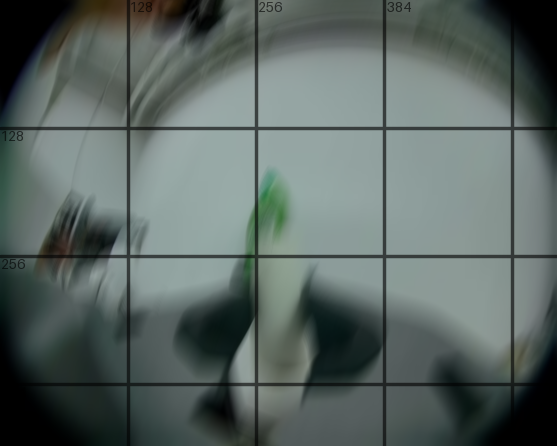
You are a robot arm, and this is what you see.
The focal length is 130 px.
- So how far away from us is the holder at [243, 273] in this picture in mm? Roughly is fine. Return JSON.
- {"result_mm": 267}
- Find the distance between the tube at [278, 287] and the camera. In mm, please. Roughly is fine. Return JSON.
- {"result_mm": 95}
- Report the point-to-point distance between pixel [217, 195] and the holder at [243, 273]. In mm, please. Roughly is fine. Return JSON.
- {"result_mm": 307}
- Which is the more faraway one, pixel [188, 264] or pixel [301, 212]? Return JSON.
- {"result": "pixel [188, 264]"}
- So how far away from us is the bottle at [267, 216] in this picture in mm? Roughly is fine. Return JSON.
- {"result_mm": 310}
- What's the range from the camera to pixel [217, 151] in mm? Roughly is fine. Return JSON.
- {"result_mm": 483}
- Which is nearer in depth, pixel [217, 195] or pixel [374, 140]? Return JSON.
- {"result": "pixel [374, 140]"}
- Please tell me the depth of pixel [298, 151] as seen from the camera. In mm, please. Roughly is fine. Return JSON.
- {"result_mm": 353}
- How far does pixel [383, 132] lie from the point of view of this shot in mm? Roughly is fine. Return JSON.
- {"result_mm": 273}
